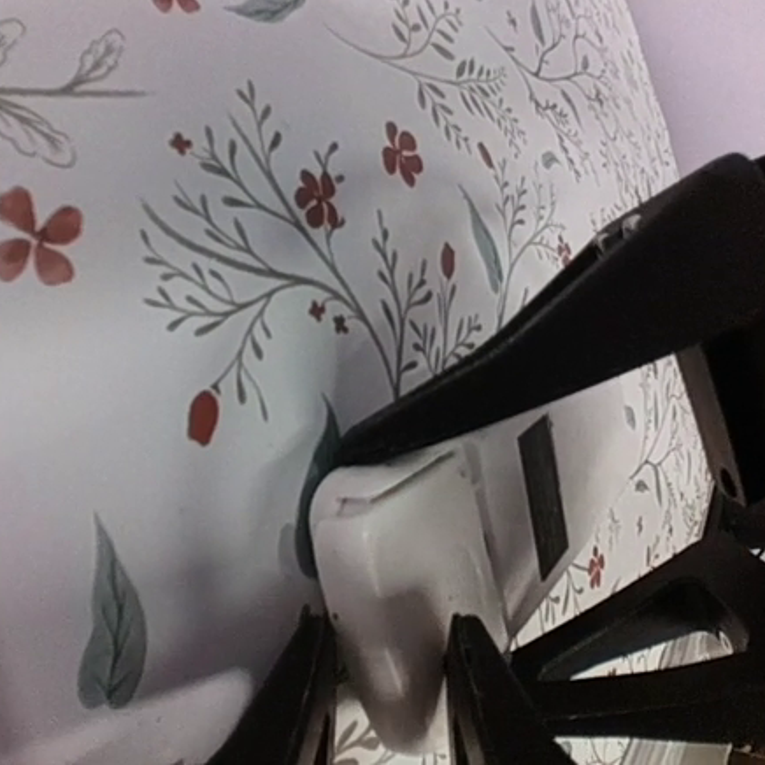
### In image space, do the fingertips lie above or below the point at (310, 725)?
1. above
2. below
1

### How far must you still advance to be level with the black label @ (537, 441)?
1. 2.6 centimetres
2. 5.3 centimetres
2

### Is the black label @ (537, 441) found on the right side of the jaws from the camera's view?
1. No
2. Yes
2

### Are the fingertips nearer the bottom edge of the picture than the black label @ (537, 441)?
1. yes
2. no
1

